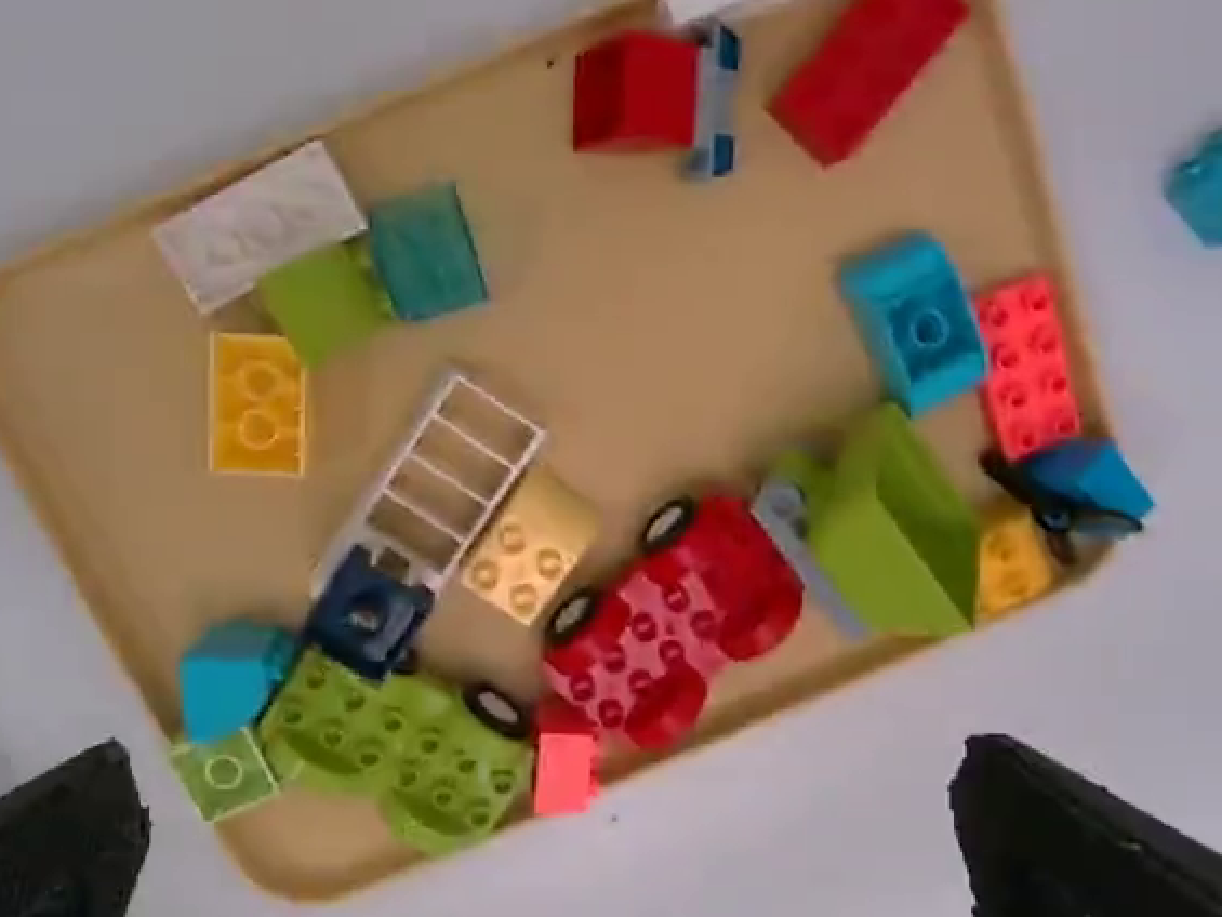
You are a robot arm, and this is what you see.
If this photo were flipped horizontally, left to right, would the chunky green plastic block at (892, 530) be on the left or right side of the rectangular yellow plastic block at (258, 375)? Left
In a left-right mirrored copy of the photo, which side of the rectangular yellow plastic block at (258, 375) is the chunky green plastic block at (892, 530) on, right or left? Left
